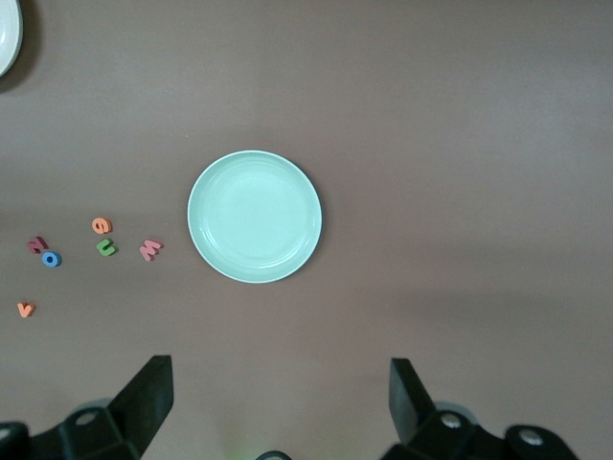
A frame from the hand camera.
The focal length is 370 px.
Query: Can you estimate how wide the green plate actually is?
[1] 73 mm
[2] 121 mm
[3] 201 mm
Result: [3]
